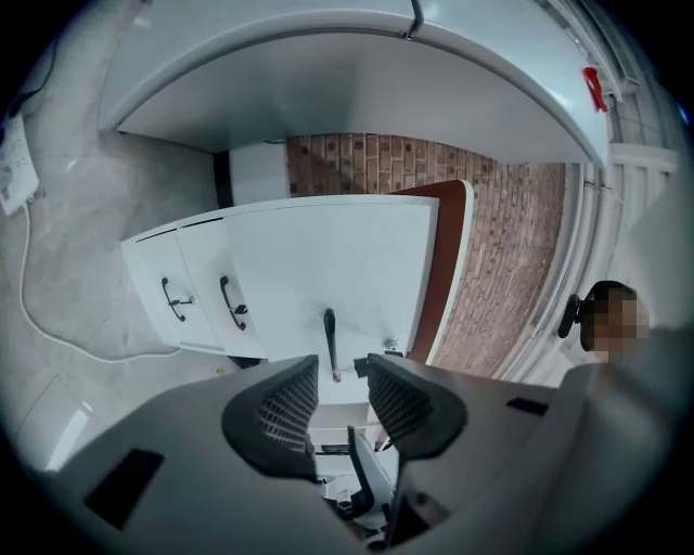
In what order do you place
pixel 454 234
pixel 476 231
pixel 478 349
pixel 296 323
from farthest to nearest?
pixel 478 349
pixel 476 231
pixel 296 323
pixel 454 234

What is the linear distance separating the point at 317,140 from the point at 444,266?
77.3 centimetres

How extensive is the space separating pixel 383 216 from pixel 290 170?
2.226ft

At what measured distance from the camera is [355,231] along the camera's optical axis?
23.3 centimetres

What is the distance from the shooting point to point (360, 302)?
0.280 metres

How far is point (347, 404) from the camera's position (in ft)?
2.096

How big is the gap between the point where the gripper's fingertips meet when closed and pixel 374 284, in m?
0.169

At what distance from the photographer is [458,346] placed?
47.15 inches

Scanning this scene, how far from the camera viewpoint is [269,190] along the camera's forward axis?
686 millimetres

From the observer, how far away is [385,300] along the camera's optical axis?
0.285m

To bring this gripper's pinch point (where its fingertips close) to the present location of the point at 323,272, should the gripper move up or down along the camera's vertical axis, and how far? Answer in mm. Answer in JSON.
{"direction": "up", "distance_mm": 56}

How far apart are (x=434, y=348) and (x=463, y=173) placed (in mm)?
920

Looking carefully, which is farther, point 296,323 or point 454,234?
point 296,323

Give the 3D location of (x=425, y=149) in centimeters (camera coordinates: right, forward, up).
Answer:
(37.6, 64.4, 61.3)

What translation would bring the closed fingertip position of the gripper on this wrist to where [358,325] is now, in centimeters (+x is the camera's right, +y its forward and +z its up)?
(1.0, 18.8, -4.4)

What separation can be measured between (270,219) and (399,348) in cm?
34.7

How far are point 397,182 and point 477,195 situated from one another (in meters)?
0.498

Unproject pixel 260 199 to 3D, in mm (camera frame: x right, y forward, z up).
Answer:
(-424, 698, 358)

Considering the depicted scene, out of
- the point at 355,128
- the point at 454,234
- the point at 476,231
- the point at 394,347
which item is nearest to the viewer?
the point at 454,234

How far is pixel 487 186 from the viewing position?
71.6cm

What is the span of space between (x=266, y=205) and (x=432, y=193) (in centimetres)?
26.1

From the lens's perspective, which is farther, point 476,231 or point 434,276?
point 476,231

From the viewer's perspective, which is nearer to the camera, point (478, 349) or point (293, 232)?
point (293, 232)

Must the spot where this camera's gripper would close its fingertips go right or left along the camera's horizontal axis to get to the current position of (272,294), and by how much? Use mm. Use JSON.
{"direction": "left", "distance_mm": 134}

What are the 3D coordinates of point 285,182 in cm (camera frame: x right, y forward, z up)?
(-29.4, 68.2, 42.8)

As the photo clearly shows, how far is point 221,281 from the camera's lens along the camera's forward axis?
238mm

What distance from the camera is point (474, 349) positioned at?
1252 millimetres
